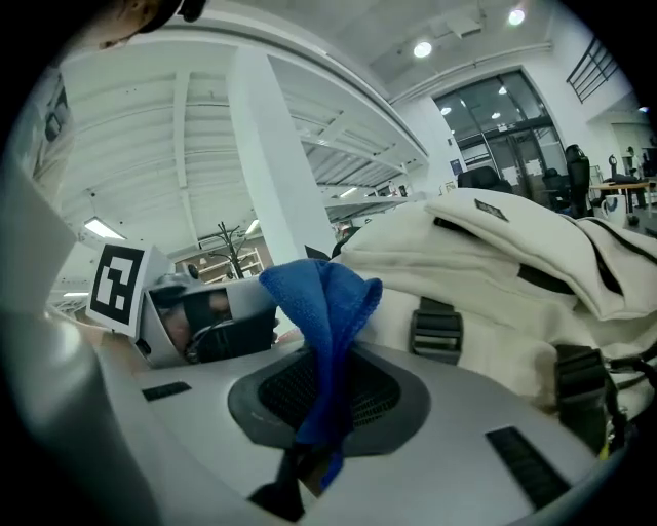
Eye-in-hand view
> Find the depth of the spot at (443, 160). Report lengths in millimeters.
Roughly 3578 millimeters
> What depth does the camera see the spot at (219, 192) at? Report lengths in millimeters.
Roughly 2378 millimeters
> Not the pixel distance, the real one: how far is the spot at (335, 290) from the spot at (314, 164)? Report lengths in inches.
Roughly 52.8 inches
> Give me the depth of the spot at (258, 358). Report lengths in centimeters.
Roughly 7.1 centimeters
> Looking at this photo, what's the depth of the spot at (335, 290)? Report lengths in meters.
Roughly 0.098 meters
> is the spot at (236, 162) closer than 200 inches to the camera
Yes
